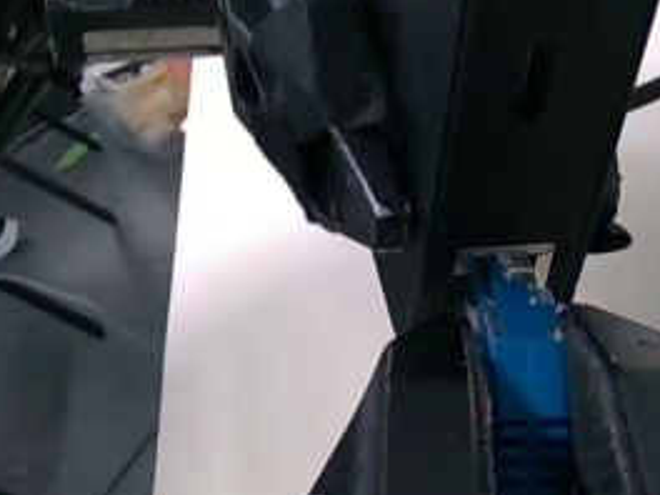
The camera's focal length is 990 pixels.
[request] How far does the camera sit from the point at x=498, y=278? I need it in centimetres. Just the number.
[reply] 10.1
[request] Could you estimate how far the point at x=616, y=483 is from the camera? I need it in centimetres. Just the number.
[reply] 6.7
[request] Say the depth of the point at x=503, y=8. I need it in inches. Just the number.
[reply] 3.4
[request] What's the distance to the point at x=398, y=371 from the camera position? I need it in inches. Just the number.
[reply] 3.1
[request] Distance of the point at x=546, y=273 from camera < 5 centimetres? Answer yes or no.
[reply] no
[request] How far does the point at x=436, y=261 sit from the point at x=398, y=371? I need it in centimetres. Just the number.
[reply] 2.8
